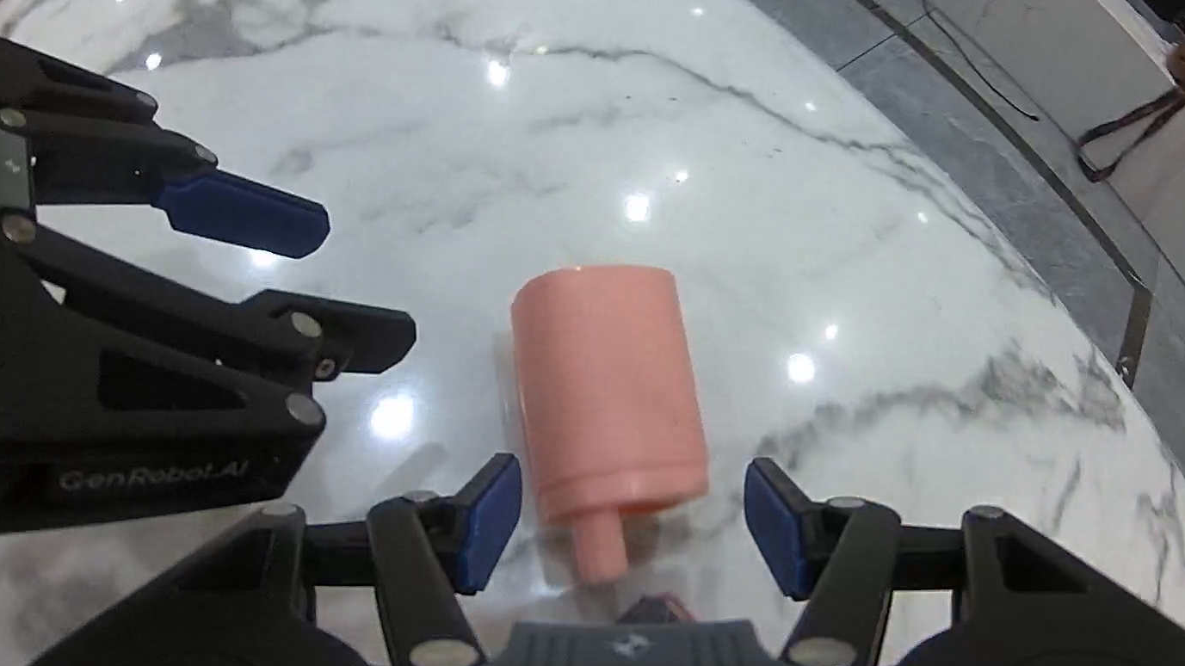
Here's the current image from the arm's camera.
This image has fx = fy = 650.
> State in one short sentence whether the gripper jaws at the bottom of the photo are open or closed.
The jaws at the bottom are open.
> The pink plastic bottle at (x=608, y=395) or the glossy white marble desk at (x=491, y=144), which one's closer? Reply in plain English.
The nearer one is the pink plastic bottle.
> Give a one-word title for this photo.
Robotics
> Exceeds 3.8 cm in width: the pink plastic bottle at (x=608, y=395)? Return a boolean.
true
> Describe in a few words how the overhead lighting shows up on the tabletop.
As bright, scattered spot reflections
